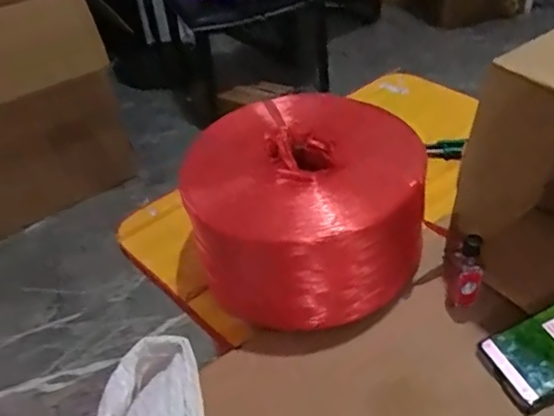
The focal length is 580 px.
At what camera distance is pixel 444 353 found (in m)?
0.536

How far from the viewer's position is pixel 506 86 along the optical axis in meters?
0.500

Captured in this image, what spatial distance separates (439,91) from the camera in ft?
3.208

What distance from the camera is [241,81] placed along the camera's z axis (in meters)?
2.084

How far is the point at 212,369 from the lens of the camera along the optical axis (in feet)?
1.832

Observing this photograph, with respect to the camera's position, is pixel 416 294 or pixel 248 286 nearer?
pixel 248 286

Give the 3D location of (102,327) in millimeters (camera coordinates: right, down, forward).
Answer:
(-420, 289, 1413)

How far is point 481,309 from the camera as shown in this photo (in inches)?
23.76

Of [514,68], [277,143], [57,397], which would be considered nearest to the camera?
[514,68]

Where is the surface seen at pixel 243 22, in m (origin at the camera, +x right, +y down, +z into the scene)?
(-0.105, -0.579, 1.808)

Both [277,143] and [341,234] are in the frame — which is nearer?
[341,234]

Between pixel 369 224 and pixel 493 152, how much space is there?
14.6 centimetres

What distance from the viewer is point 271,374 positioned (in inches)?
20.97

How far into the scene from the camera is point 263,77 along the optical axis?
2.110 meters

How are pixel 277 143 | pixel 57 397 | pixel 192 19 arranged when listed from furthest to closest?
pixel 192 19 > pixel 57 397 > pixel 277 143

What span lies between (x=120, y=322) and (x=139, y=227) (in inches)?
28.55

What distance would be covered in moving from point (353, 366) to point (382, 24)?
7.538ft

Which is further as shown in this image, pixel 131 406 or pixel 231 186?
pixel 231 186

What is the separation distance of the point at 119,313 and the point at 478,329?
104.9cm

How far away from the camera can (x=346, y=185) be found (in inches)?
22.44

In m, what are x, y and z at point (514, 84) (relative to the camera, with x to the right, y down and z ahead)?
(0.209, -0.109, 0.498)

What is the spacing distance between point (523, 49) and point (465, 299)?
253 millimetres

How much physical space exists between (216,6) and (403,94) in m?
0.894
